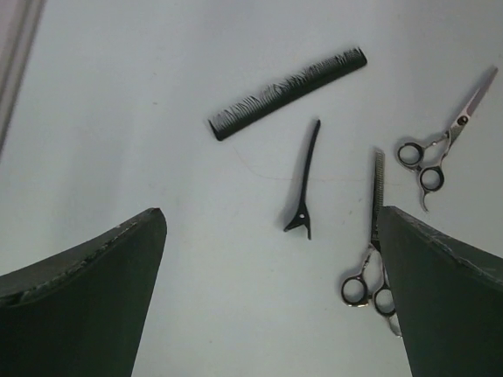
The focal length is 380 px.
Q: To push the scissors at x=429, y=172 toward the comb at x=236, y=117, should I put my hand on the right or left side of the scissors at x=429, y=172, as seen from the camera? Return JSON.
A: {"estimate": "right"}
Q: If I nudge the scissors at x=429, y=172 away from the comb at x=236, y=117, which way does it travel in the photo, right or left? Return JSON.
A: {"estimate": "right"}
